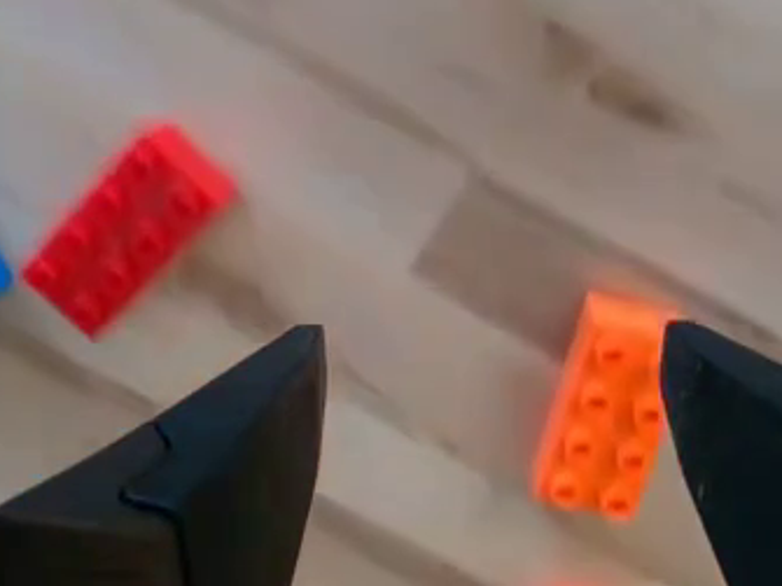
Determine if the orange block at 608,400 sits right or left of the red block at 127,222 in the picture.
right
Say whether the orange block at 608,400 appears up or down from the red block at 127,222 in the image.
down
